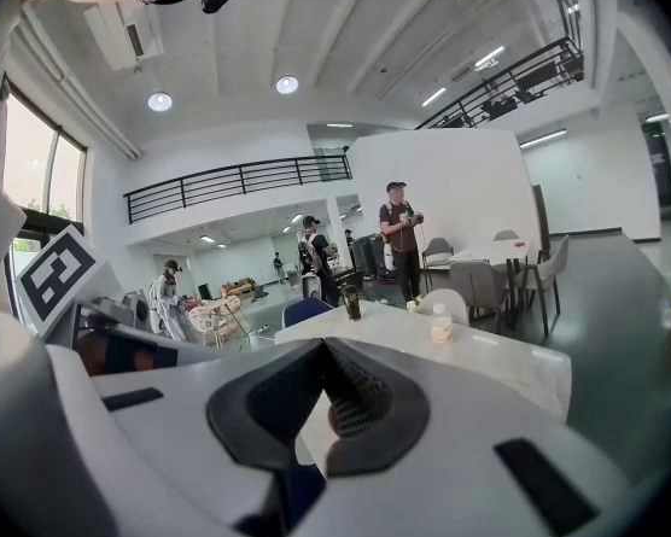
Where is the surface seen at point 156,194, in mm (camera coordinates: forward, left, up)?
(2960, 4239, 1664)

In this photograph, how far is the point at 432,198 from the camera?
2856 millimetres

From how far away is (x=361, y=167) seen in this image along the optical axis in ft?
13.72

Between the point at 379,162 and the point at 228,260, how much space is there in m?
6.16

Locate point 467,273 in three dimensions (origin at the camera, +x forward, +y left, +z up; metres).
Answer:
(1.188, -0.960, -0.051)

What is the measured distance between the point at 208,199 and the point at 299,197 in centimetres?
222.3

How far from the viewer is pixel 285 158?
13.247 feet

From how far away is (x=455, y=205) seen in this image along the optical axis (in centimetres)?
255.1

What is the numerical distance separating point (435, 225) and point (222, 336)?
4461 millimetres

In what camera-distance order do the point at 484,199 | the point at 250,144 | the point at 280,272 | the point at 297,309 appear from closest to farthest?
the point at 297,309 → the point at 484,199 → the point at 250,144 → the point at 280,272

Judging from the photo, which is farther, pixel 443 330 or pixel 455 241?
pixel 455 241

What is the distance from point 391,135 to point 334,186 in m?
1.88

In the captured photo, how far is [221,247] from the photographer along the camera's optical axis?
6.20m

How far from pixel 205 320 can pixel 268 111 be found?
5.23 metres

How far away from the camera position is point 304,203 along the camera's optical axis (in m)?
4.32

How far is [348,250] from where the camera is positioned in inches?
189.43

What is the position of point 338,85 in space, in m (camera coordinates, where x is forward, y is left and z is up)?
(3.972, -0.199, 5.511)

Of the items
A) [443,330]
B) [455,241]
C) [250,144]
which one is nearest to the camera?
[443,330]

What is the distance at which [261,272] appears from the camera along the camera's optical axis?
6.85 m

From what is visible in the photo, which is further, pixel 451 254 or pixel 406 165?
pixel 406 165

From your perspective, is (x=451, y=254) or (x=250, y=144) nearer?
(x=451, y=254)

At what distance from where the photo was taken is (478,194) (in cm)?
219.6

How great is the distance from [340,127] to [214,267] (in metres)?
6.79
